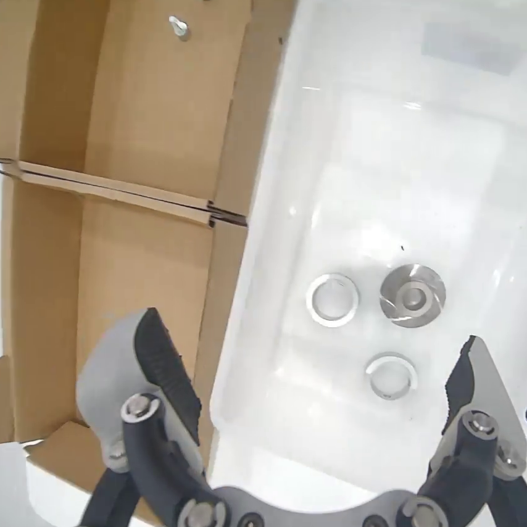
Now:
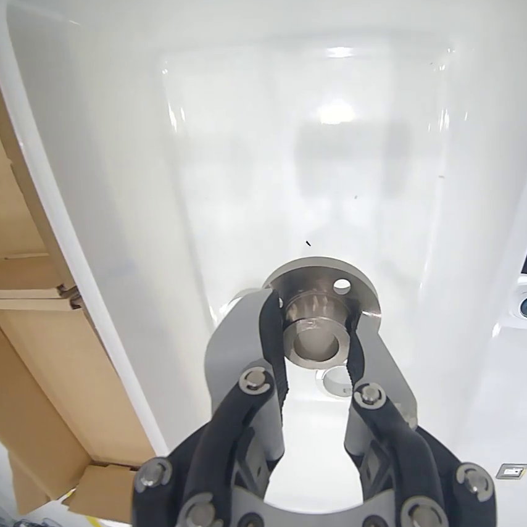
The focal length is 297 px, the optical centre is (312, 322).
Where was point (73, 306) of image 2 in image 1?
[210, 222]
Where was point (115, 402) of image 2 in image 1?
hidden
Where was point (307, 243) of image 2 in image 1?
[402, 247]
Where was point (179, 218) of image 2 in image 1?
[307, 200]
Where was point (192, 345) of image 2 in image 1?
[259, 313]
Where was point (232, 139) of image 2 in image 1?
[376, 157]
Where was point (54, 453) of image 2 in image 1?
[49, 390]
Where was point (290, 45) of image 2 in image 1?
[440, 114]
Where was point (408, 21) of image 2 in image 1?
[521, 123]
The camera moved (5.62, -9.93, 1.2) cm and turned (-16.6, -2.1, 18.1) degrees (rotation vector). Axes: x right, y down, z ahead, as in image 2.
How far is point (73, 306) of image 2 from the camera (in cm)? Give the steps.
In image 1: (210, 222)
Lens distortion: too large to triangulate
Depth ~ 18.6 cm
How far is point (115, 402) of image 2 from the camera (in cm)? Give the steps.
In image 1: hidden, so can't triangulate
Depth ~ 33.7 cm
